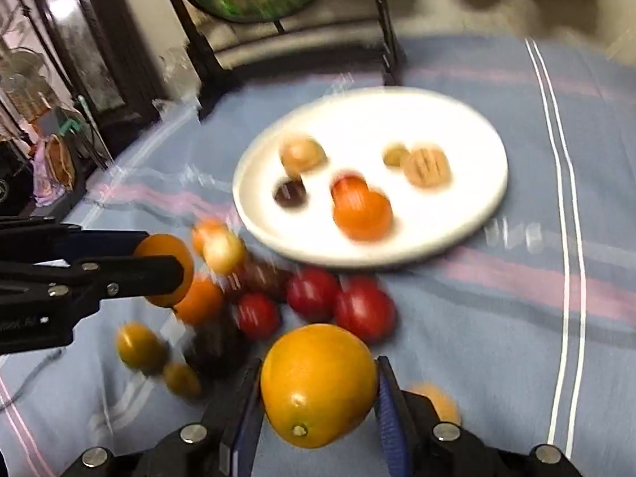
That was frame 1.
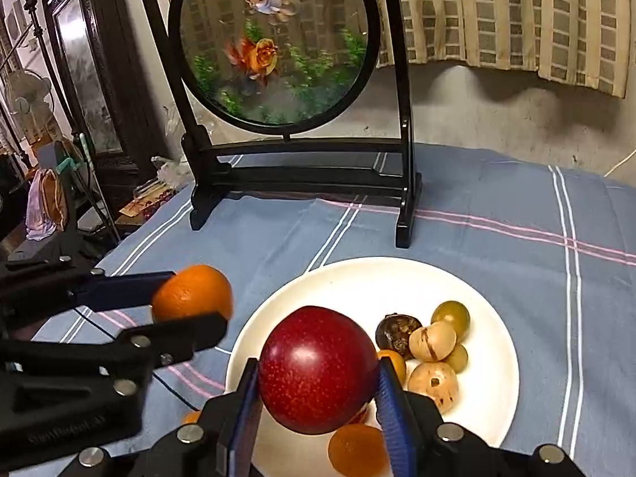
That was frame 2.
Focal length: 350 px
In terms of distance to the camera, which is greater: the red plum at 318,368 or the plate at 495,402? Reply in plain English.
It's the plate.
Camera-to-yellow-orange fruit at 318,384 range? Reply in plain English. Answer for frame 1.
Close to 9.3cm.
